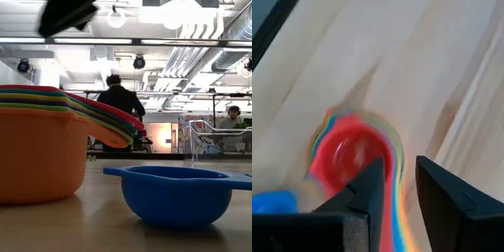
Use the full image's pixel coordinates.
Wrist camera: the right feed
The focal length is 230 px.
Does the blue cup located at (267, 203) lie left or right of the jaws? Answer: Left
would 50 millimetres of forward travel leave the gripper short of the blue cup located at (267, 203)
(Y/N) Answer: Y
